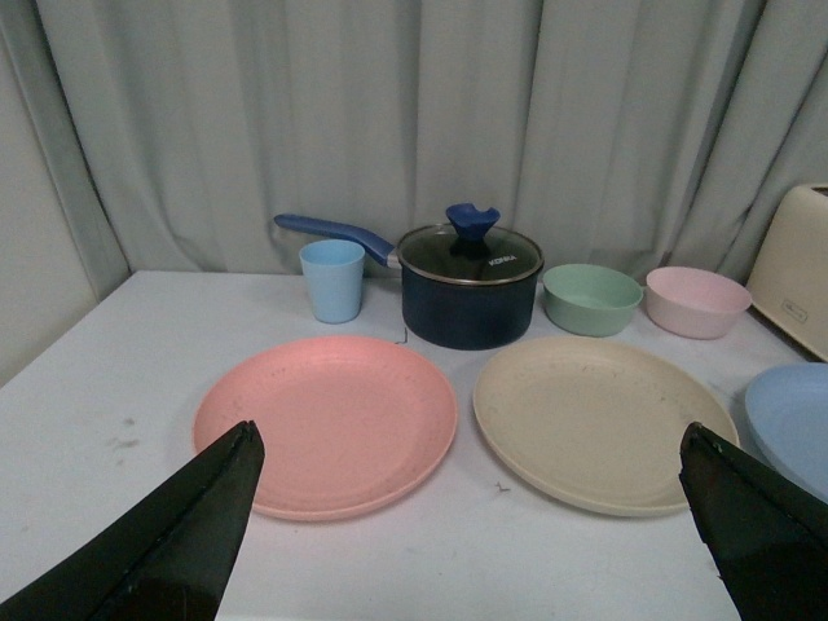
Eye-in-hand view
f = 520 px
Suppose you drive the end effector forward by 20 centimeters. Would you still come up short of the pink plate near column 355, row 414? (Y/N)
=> Y
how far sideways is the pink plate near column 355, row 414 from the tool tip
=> Left by 6 centimeters
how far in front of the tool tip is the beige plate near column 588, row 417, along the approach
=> About 29 centimeters
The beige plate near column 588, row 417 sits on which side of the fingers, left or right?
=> Right
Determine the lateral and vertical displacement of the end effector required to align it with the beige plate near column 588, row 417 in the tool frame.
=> Right by 15 centimeters, down by 25 centimeters
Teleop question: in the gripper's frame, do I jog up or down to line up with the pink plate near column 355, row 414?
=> Down
